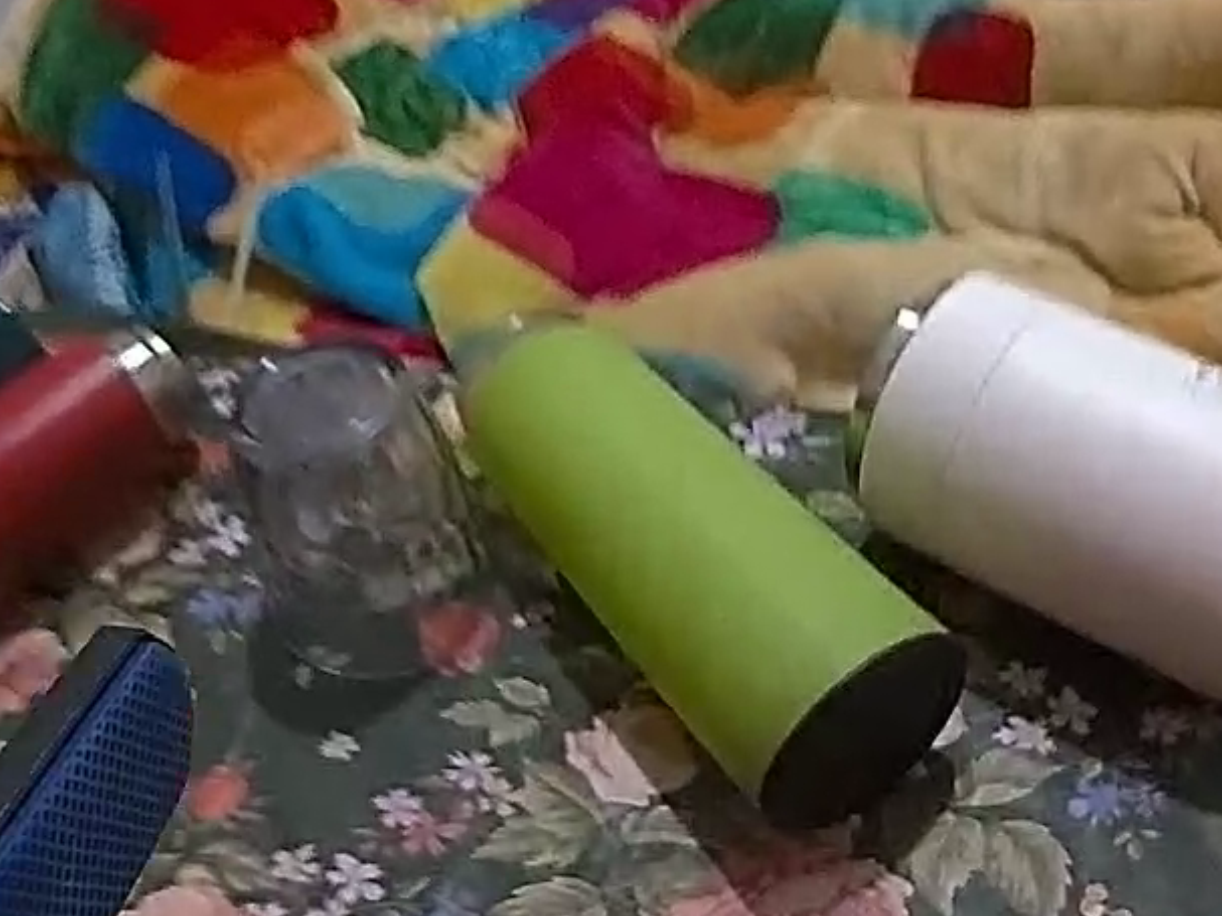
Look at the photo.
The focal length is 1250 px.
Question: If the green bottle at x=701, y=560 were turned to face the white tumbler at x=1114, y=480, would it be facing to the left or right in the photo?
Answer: Right

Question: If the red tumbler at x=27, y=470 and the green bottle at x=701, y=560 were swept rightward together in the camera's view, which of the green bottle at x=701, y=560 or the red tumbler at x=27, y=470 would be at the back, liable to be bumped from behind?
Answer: The red tumbler

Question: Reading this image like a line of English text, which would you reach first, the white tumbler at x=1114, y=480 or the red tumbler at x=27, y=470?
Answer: The red tumbler

